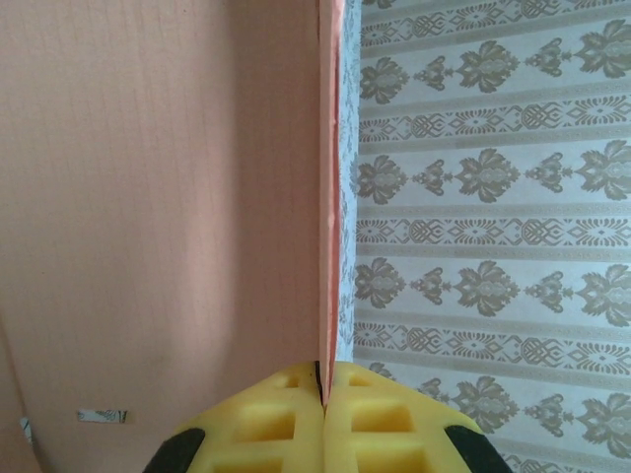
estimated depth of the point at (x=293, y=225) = 4.0 inches
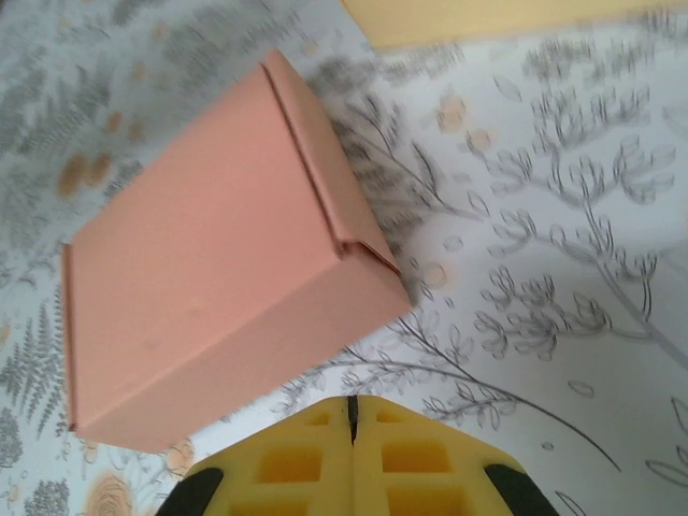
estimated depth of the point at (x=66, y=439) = 9.5 inches
